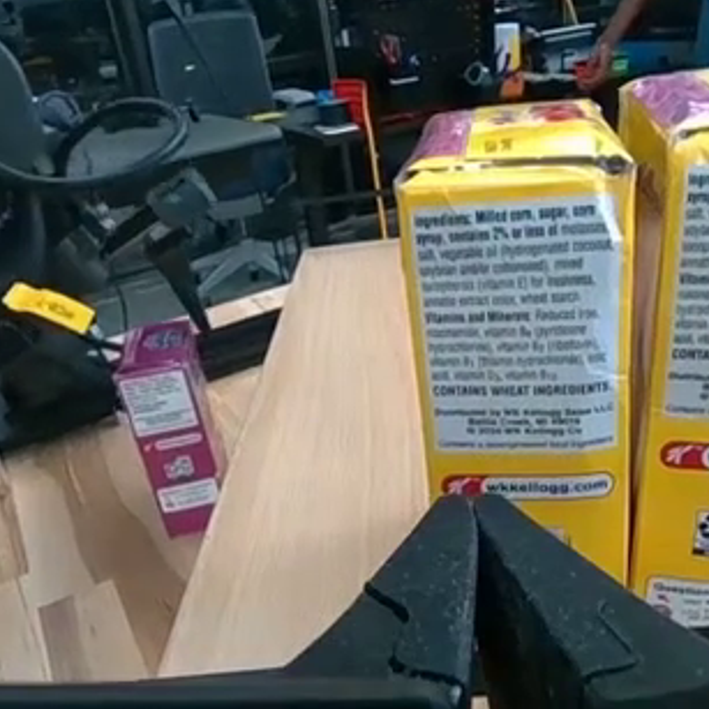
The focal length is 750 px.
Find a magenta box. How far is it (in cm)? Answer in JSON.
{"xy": [158, 372], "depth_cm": 43.9}
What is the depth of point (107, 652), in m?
0.409
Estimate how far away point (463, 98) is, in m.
2.515
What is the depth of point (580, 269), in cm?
12.8
